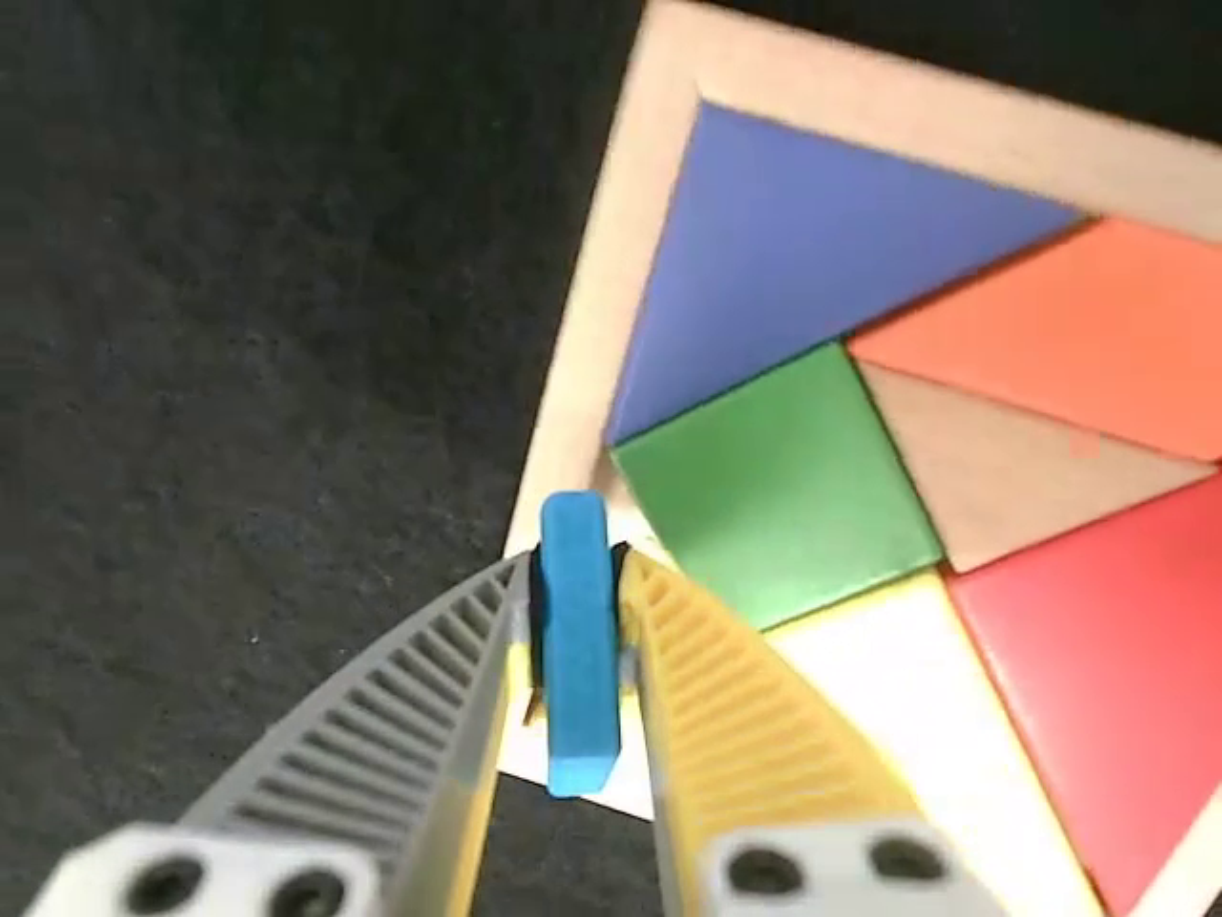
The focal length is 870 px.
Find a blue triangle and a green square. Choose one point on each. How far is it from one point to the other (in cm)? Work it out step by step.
Blue triangle: pixel (799, 234), depth ≈ 11.0 cm
Green square: pixel (778, 495), depth ≈ 12.2 cm
Gap across the image ≈ 3.4 cm
Depth gap = 12.2 - 11.0 = 1.2 cm
Total distance = √(gap across the image² + depth gap²) = √(3.4² + 1.2²) = 3.6 cm
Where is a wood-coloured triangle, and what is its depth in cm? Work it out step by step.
Position in the image: (1007, 478)
Edge pixels: (994, 559), (1038, 414)
Size in pixels = √((1038 - 994)² + (559 - 414)²) = 152 px
True size ≈ 2.1 cm
Depth = focal length × true size / size in pixels = 870 × 2.1 / 152 = 12.0 cm
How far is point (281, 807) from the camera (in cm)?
8.0
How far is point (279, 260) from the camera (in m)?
0.128
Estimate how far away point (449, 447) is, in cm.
13.4
